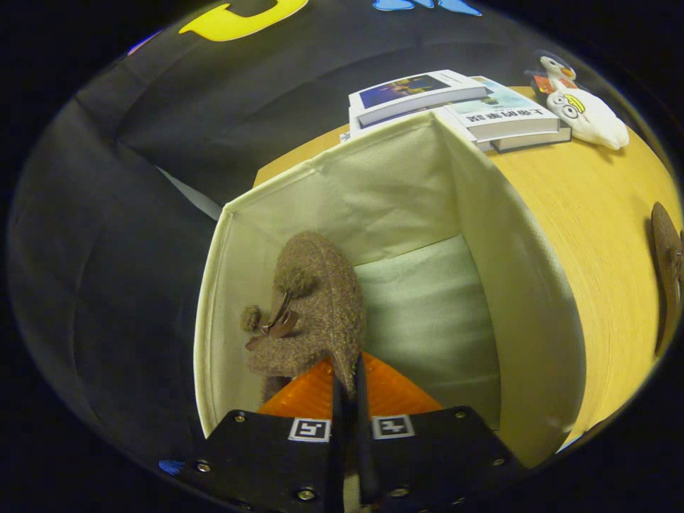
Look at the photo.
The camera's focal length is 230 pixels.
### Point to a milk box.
Not visible

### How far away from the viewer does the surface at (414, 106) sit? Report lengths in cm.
27.9 centimeters

